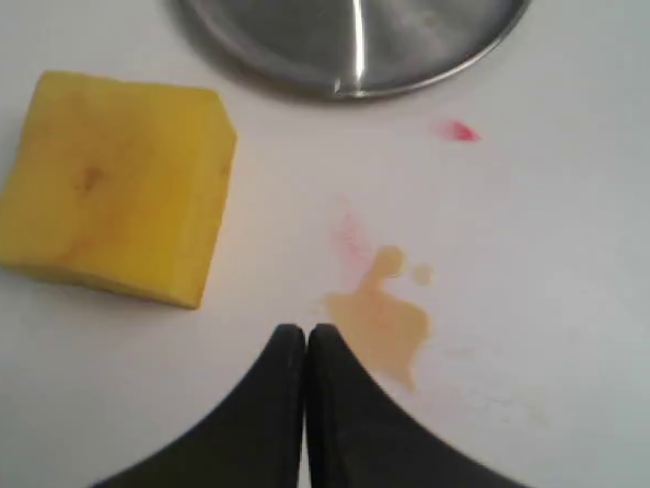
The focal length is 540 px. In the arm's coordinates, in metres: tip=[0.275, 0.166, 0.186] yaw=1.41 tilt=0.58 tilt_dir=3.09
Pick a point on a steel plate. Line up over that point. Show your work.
Steel plate: at (355, 39)
Where the gripper would land: (316, 372)
Error right in the picture ~ 0.023 m
Error up in the picture ~ 0.221 m
Picture right, in the arm's axes = (cos(yaw), sin(yaw)) = (cos(1.41), sin(1.41)) = (0.160, 0.987)
Picture up, in the arm's axes = (-sin(yaw), cos(yaw)) = (-0.987, 0.160)
Move = error right * picture right + error up * picture up = 0.023 * (0.160, 0.987) + 0.221 * (-0.987, 0.160) = (-0.214, 0.058) m
New position = tip + move = (0.275, 0.166) + (-0.214, 0.058) = (0.061, 0.224) m
Length of the move = sqrt((-0.214)**2 + 0.058**2) = 0.222 m
Already lined up (within 0.02 m)? 0.222 >= 0.02, so no
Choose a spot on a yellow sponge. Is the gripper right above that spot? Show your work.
Yellow sponge: at (115, 186)
Where the gripper would land: (316, 372)
Error right in the picture ~ -0.103 m
Error up in the picture ~ 0.092 m
Picture right, in the arm's axes = (cos(yaw), sin(yaw)) = (cos(1.41), sin(1.41)) = (0.160, 0.987)
Picture up, in the arm's axes = (-sin(yaw), cos(yaw)) = (-0.987, 0.160)
Move = error right * picture right + error up * picture up = -0.103 * (0.160, 0.987) + 0.092 * (-0.987, 0.160) = (-0.107, -0.087) m
New position = tip + move = (0.275, 0.166) + (-0.107, -0.087) = (0.168, 0.079) m
Length of the move = sqrt((-0.107)**2 + (-0.087)**2) = 0.138 m
Lined up (within 0.02 m)? 0.138 >= 0.02, so no
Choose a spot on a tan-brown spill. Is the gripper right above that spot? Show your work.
Tan-brown spill: at (382, 316)
Where the gripper would land: (316, 372)
Error right in the picture ~ 0.038 m
Error up in the picture ~ 0.033 m
Picture right, in the arm's axes = (cos(yaw), sin(yaw)) = (cos(1.41), sin(1.41)) = (0.160, 0.987)
Picture up, in the arm's axes = (-sin(yaw), cos(yaw)) = (-0.987, 0.160)
Move = error right * picture right + error up * picture up = 0.038 * (0.160, 0.987) + 0.033 * (-0.987, 0.160) = (-0.026, 0.043) m
New position = tip + move = (0.275, 0.166) + (-0.026, 0.043) = (0.249, 0.209) m
Length of the move = sqrt((-0.026)**2 + 0.043**2) = 0.050 m
Lined up (within 0.02 m)? 0.050 >= 0.02, so no
